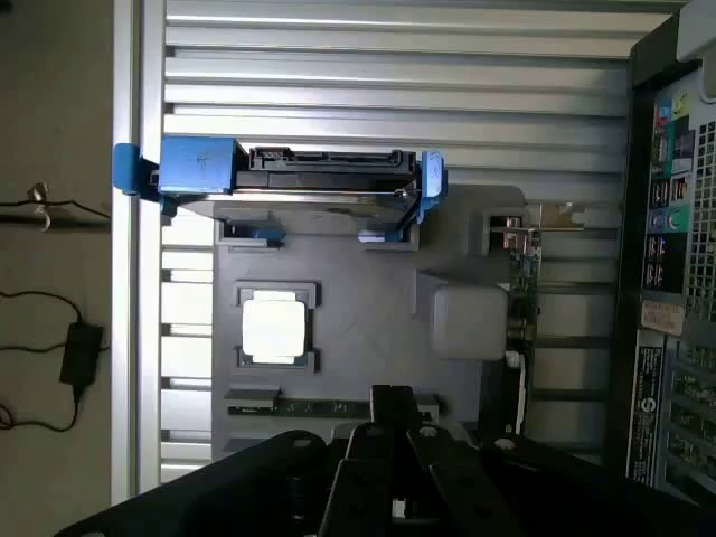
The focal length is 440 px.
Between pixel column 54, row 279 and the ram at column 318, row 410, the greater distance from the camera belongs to pixel column 54, row 279.
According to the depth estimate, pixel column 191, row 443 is 32.7 cm from the camera.
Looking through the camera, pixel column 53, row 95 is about 119.2 cm away.
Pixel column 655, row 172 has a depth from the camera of 28.4 cm.
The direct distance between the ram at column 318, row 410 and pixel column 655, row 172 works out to 27.6 cm.
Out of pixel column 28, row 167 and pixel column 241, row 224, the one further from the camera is pixel column 28, row 167.
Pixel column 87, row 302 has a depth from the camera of 119.3 cm.
